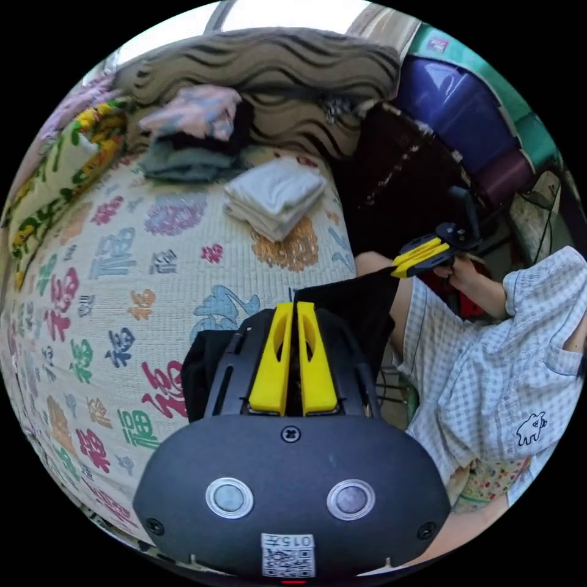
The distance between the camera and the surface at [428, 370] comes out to 36.4 cm.
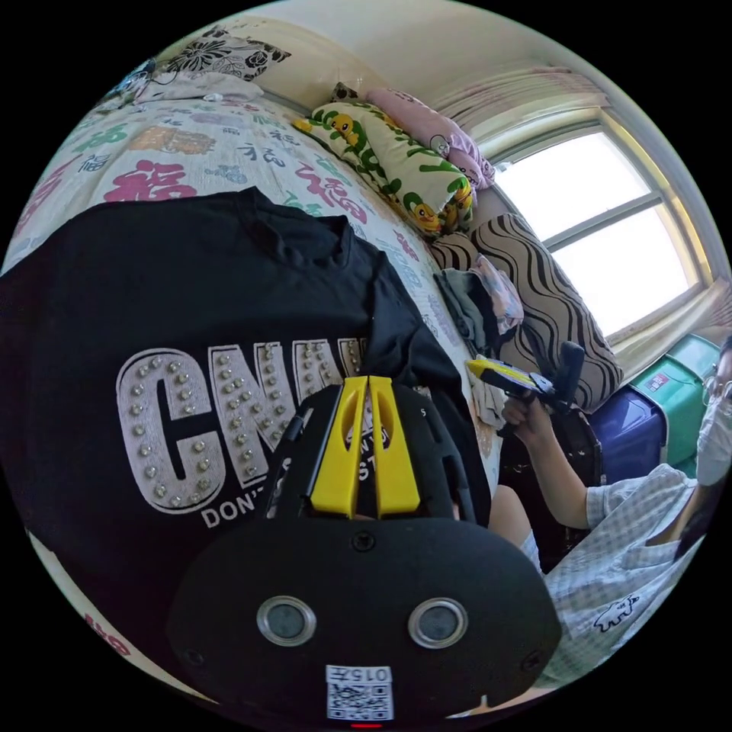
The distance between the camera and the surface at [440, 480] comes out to 6.6 cm.
